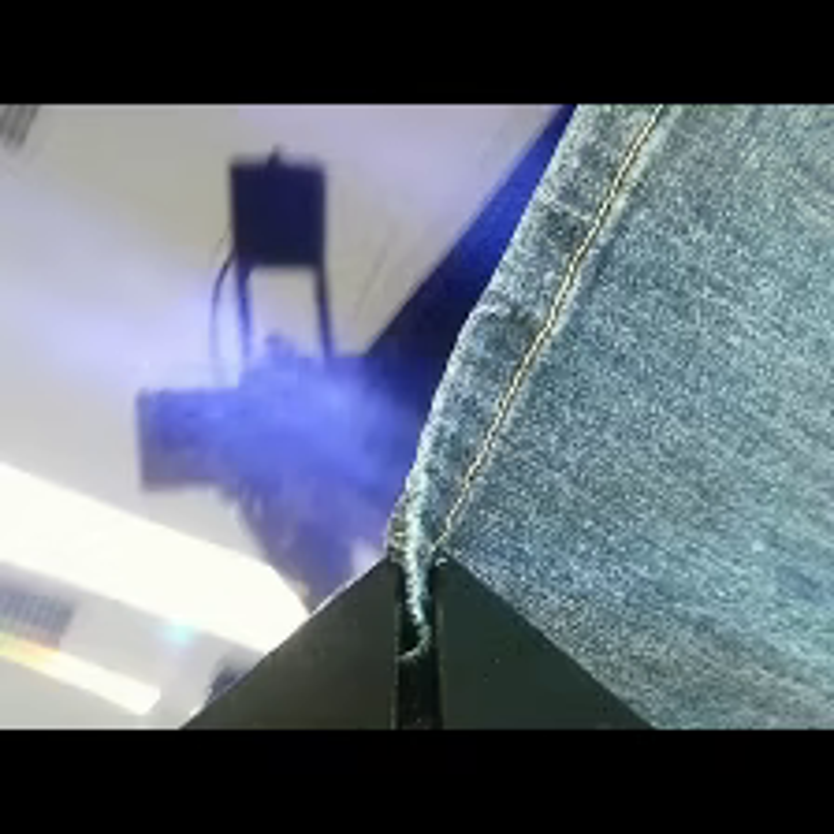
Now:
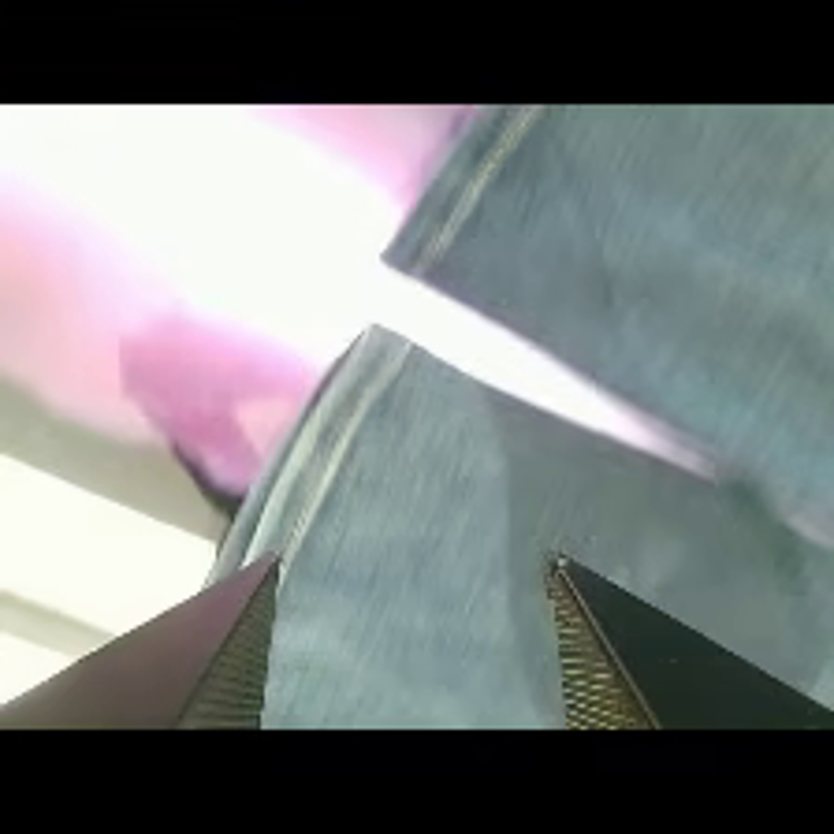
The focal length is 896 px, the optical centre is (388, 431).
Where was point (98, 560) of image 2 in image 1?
out of view
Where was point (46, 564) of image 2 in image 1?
out of view
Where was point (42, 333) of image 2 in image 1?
out of view
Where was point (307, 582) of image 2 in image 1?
out of view
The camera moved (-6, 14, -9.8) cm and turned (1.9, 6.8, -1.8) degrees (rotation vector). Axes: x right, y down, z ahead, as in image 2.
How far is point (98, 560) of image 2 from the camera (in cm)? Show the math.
Match in image 1: out of view, so can't triangulate
Depth by eye ≈ 33.4 cm
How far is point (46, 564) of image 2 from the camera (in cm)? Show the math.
Match in image 1: out of view, so can't triangulate
Depth by eye ≈ 33.1 cm
